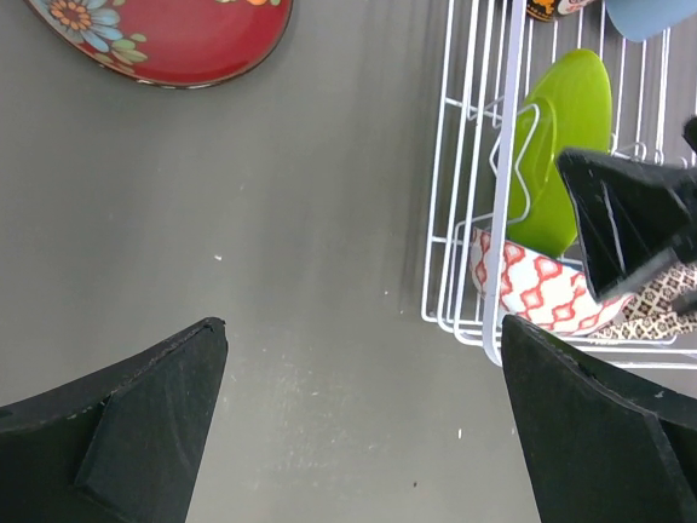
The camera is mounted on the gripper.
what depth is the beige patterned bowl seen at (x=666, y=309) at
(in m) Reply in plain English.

The depth is 0.367 meters.

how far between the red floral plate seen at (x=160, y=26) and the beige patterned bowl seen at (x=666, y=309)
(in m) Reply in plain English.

I'd say 0.415 meters.

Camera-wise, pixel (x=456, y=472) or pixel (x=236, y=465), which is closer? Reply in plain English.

pixel (x=236, y=465)

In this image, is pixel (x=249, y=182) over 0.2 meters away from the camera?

yes

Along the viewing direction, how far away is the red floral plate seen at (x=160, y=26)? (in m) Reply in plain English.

Roughly 0.283 meters from the viewpoint.

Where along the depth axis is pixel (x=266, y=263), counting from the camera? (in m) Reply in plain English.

0.328 meters or so.

